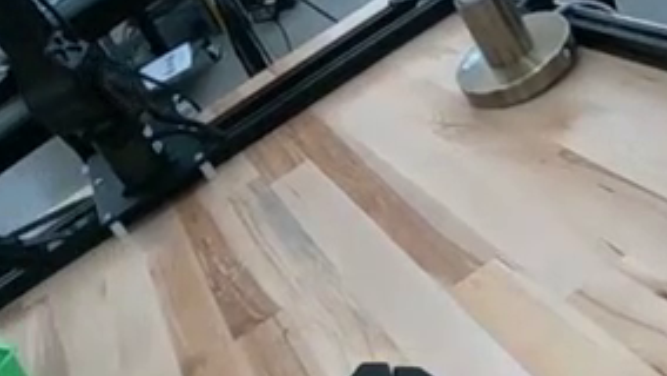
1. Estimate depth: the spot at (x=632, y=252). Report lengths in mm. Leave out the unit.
420
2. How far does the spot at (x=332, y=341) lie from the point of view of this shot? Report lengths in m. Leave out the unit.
0.476
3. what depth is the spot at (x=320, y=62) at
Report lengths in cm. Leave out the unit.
84.4
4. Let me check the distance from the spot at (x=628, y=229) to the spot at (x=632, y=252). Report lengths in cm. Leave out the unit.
2.1
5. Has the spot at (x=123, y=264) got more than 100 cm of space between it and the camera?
No
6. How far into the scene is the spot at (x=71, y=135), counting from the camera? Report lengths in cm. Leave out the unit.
73.1
